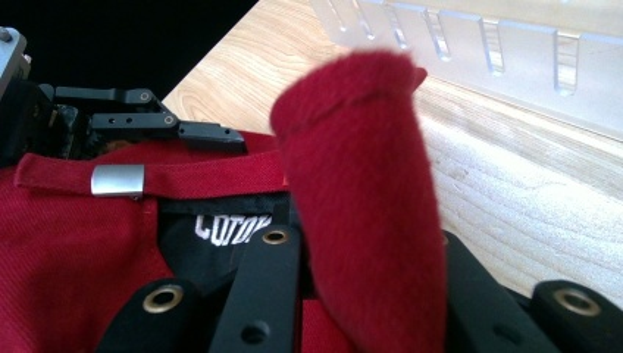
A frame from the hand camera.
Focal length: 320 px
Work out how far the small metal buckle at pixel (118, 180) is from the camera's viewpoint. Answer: Depth: 14.6 cm.
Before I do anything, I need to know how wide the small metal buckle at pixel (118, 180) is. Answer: About 1.4 cm, judging by the image.
